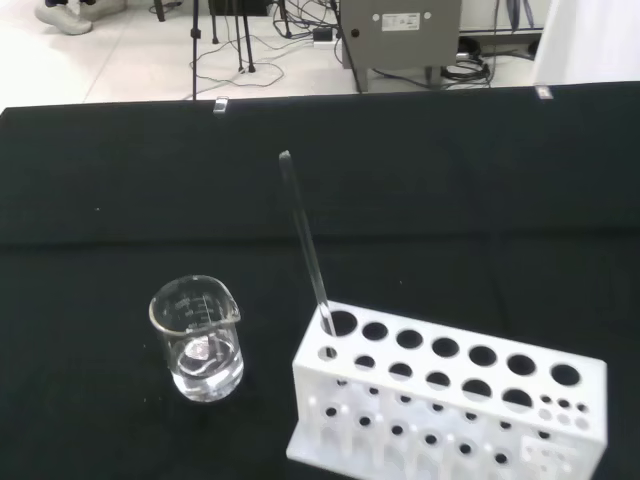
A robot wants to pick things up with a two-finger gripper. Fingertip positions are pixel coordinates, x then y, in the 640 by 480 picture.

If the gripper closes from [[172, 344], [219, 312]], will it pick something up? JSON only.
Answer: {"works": false, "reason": "too_narrow"}

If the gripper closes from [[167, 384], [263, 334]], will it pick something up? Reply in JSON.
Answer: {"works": false, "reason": "slips"}

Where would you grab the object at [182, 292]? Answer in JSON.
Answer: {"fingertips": [[144, 340], [247, 311]]}

